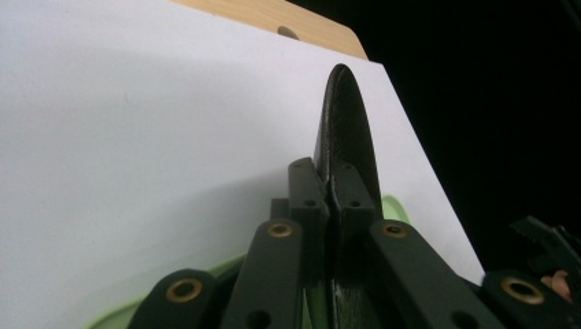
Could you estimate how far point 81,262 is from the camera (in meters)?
0.157

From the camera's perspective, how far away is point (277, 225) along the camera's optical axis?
0.075 meters

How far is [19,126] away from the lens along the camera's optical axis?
6.36 inches

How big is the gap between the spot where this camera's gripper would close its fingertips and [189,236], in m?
0.125

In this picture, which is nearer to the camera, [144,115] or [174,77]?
[144,115]

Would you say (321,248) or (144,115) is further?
(144,115)

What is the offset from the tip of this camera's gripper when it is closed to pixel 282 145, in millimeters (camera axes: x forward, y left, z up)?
(191, 17, 27)

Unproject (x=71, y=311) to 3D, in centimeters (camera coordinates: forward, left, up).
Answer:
(14.7, 10.9, -7.3)

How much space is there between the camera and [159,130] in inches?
8.54

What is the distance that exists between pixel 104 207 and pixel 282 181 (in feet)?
0.493

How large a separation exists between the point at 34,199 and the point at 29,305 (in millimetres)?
51

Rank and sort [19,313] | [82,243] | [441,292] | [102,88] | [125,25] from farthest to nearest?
[125,25]
[102,88]
[82,243]
[19,313]
[441,292]

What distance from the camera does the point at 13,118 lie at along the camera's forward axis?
161 millimetres

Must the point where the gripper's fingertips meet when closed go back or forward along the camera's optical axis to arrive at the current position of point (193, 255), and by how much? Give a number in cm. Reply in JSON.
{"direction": "forward", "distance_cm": 8.5}

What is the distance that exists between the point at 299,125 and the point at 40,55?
227mm

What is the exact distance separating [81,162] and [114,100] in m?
0.051

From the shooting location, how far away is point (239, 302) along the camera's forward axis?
50 millimetres

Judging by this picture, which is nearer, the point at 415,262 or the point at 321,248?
the point at 415,262

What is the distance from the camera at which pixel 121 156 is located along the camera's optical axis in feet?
0.629

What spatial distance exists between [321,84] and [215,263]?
0.938ft

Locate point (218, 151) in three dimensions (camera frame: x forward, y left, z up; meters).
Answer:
(0.246, 0.060, 0.011)

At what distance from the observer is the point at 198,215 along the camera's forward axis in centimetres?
21.2

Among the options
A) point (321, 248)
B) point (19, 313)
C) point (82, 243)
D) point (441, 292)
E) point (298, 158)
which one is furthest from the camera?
point (298, 158)

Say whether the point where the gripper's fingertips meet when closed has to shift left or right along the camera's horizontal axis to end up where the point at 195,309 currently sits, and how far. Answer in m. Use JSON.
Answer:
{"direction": "left", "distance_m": 0.026}

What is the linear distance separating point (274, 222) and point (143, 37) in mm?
231

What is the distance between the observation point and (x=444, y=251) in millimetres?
475

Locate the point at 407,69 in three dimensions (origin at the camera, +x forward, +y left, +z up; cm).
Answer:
(112.2, -44.3, 36.2)
